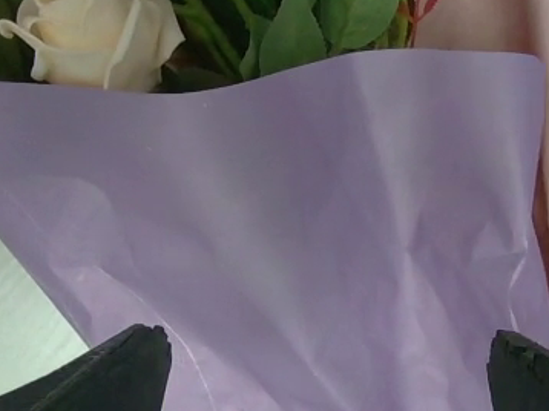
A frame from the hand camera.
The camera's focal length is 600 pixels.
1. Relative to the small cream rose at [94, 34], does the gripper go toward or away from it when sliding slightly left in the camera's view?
toward
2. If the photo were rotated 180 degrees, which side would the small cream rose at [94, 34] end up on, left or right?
right
